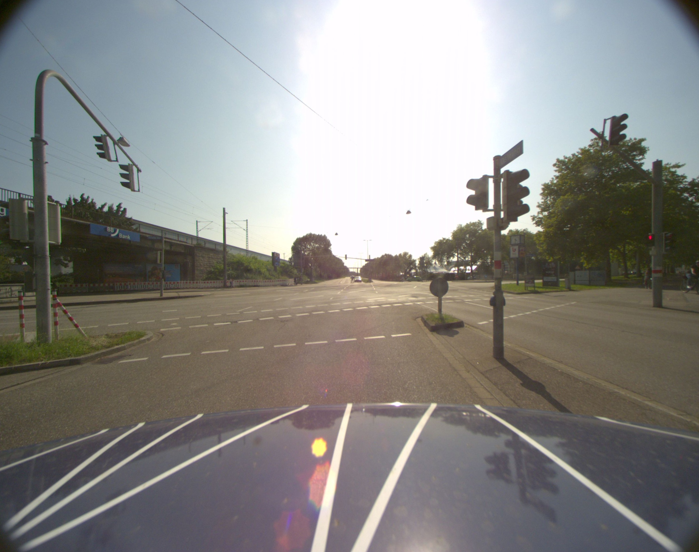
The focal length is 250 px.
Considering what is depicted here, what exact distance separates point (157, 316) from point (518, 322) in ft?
46.8

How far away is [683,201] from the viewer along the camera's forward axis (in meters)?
25.0

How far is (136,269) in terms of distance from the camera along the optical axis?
104ft

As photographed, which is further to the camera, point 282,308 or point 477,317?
point 282,308

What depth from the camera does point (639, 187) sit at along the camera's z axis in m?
26.3

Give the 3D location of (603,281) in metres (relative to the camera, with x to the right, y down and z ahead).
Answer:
(26.84, 0.56, 26.28)

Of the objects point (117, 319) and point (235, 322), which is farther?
point (117, 319)

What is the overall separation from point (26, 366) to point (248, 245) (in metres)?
53.0

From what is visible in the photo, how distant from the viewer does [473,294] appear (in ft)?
61.0

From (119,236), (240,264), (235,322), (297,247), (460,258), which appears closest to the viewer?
(235,322)

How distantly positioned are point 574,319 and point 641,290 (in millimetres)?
15539

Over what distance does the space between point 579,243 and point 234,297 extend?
123ft

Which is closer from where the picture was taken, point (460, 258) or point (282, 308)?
point (282, 308)

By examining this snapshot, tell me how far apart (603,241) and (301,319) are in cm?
3477

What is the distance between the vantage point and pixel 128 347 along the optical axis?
19.0 ft

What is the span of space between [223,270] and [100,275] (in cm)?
1391

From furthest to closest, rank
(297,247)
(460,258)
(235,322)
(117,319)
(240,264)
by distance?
(460,258) > (297,247) > (240,264) > (117,319) > (235,322)

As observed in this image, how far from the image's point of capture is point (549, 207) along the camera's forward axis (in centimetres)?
3325

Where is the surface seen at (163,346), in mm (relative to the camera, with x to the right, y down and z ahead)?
(-4653, 1762, 6197)

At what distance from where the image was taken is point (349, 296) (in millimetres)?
17626

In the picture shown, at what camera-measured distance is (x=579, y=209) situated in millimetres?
27808

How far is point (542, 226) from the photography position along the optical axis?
34778 millimetres

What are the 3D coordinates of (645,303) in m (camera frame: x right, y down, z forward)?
(14.56, 1.37, 12.20)
